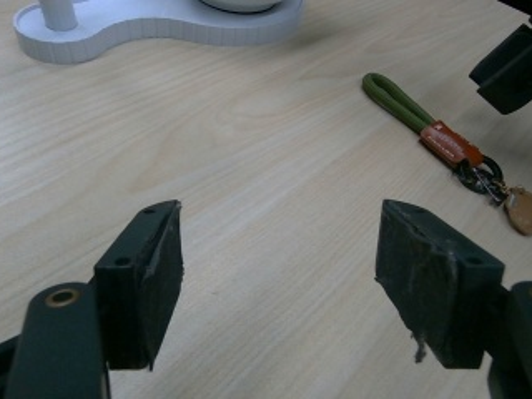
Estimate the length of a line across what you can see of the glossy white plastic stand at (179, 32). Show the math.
Physical size ≈ 20.3 cm
Edge pixels: (17, 32), (291, 32)
Apparent size = 291 − 17 = 274 px
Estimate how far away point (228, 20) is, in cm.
28.1
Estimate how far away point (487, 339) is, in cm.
6.8
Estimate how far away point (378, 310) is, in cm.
16.6
